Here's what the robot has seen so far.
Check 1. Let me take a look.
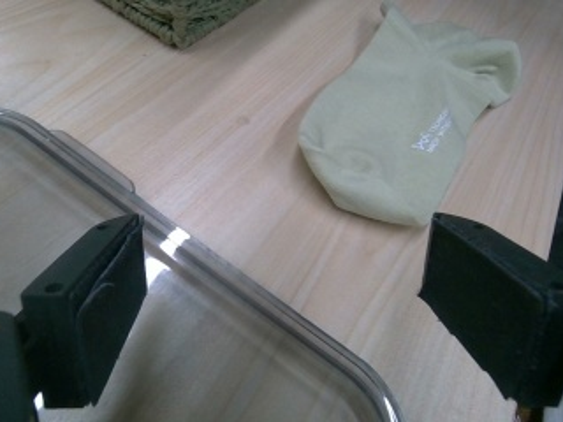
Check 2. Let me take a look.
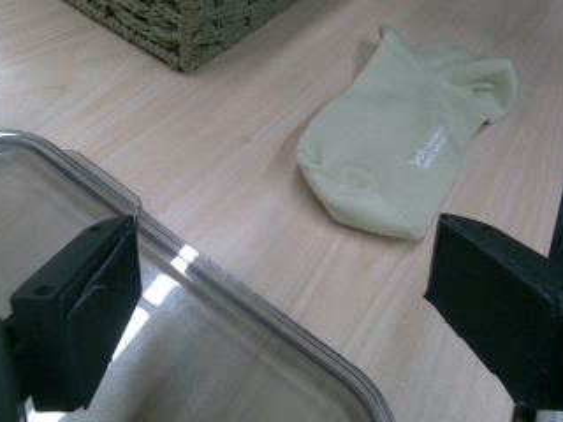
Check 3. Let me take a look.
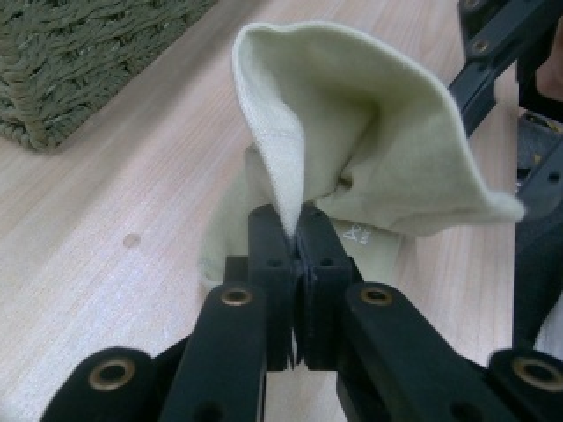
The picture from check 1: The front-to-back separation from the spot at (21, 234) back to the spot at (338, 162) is 53 mm.
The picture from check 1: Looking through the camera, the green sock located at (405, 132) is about 205 mm away.
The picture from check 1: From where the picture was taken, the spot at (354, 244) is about 161 mm away.
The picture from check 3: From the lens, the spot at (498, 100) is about 258 mm away.
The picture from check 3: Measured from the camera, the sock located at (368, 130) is 122 mm away.
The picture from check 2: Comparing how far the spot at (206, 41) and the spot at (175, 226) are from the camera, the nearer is the spot at (175, 226).
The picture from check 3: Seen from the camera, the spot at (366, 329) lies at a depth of 62 mm.
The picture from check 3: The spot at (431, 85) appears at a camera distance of 93 mm.
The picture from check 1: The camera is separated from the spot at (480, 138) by 220 mm.
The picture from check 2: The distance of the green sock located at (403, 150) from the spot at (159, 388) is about 164 mm.
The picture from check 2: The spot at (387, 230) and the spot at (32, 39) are 207 mm apart.
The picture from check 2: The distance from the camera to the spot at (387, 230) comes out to 173 mm.
